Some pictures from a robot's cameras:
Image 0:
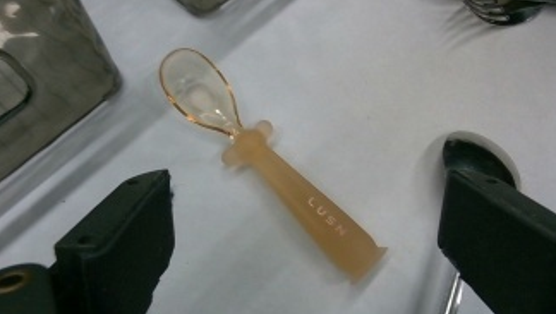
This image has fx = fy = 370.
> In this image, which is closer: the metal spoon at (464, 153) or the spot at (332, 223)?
Of the metal spoon at (464, 153) and the spot at (332, 223), the camera is closer to the spot at (332, 223).
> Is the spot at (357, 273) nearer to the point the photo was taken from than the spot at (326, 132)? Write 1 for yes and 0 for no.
1
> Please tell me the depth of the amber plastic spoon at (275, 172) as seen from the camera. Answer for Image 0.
The image puts the amber plastic spoon at (275, 172) at a depth of 16.1 cm.
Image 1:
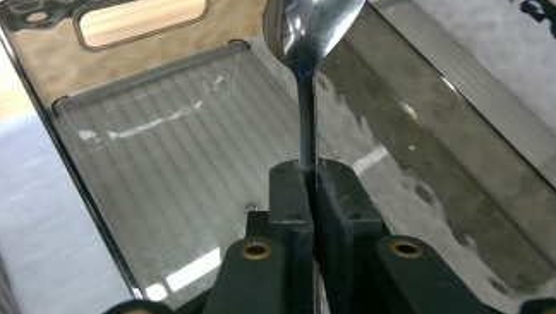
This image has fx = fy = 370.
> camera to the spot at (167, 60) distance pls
In this image, the depth of the spot at (167, 60) is roughly 27.0 cm.
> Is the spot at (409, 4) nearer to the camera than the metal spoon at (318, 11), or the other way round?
In the depth comparison of the metal spoon at (318, 11) and the spot at (409, 4), the closer one is the metal spoon at (318, 11).
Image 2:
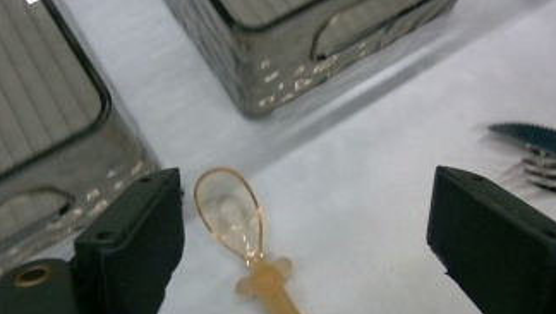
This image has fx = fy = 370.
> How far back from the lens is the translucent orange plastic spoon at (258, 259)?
Along the camera's viewing axis, the translucent orange plastic spoon at (258, 259) is 17.4 cm out.
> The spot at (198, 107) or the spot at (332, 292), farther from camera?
Of the spot at (198, 107) and the spot at (332, 292), the one sitting further away is the spot at (198, 107).
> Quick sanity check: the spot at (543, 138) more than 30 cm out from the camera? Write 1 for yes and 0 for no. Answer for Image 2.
0
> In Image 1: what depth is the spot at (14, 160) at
The distance between the lens and the spot at (14, 160) is 21.6 cm.
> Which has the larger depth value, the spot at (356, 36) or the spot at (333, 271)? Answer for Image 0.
Of the spot at (356, 36) and the spot at (333, 271), the camera is farther from the spot at (356, 36).
